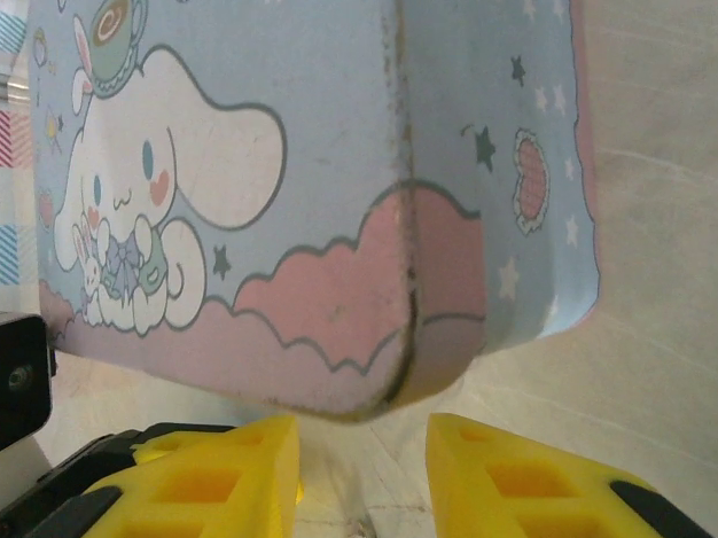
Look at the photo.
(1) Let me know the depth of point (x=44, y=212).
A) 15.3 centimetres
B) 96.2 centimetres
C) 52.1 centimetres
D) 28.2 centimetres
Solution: A
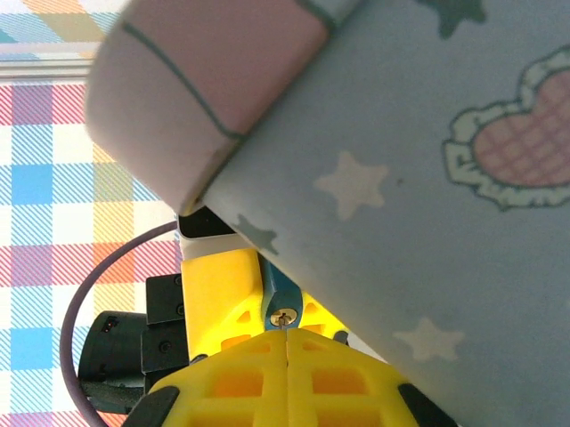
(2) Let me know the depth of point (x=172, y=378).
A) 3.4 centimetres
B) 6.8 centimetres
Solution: B
